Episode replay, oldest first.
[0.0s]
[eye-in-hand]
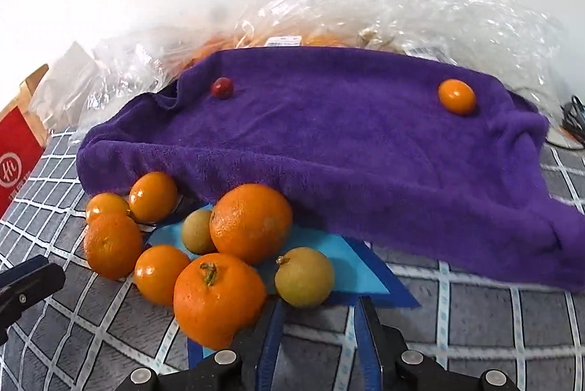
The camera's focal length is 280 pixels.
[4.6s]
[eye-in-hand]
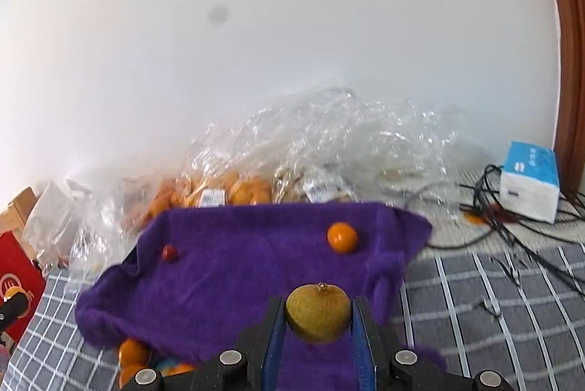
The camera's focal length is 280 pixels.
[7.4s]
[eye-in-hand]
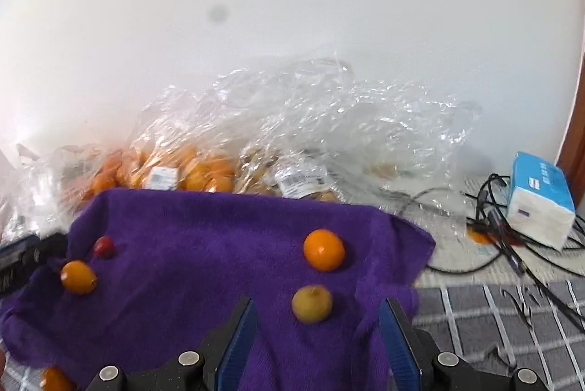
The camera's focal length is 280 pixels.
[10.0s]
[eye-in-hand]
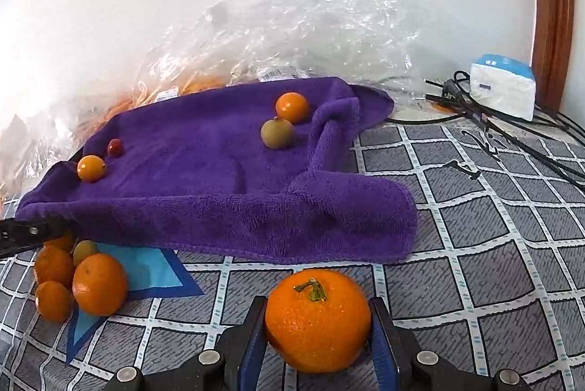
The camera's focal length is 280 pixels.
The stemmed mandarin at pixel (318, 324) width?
approximately 3.9 cm
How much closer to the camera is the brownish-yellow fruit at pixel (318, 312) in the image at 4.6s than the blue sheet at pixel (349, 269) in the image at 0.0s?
3.1 cm
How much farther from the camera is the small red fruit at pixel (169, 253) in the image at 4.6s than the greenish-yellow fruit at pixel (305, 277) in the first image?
22.3 cm
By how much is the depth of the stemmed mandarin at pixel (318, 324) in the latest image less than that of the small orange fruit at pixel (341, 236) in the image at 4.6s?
20.7 cm
